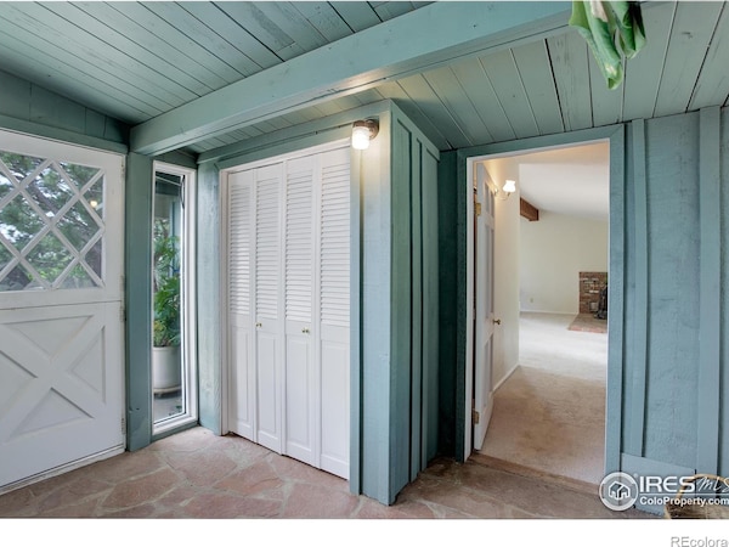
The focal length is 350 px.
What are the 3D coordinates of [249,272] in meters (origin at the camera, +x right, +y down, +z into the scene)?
(-0.86, 0.00, 2.57)

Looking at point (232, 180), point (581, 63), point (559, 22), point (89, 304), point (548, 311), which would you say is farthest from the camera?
point (548, 311)

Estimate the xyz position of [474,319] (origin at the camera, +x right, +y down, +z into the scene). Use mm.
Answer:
(796, 330, 2519)

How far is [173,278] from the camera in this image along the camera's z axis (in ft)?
9.80

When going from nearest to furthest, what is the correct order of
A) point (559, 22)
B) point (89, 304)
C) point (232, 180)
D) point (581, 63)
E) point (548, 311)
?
point (559, 22), point (581, 63), point (89, 304), point (232, 180), point (548, 311)

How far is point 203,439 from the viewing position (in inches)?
103

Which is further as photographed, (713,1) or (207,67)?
(207,67)

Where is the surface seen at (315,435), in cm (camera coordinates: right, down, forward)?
(-32, 105, 225)

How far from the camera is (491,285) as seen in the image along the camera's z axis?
9.62 ft

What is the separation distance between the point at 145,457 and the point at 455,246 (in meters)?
2.58

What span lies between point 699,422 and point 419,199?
6.12 ft

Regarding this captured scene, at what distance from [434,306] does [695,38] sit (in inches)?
68.3

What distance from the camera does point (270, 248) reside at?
96.9 inches

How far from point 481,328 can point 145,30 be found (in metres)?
2.54

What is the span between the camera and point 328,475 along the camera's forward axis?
7.07 ft

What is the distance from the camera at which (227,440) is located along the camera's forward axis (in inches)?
102

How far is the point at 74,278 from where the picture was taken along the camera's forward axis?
218 centimetres

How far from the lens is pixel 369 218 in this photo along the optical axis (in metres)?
1.93

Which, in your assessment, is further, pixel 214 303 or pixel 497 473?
pixel 214 303

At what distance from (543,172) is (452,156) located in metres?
2.59

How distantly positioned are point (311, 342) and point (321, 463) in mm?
775

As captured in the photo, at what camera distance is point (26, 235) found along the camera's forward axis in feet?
6.50

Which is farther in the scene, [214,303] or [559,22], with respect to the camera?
[214,303]
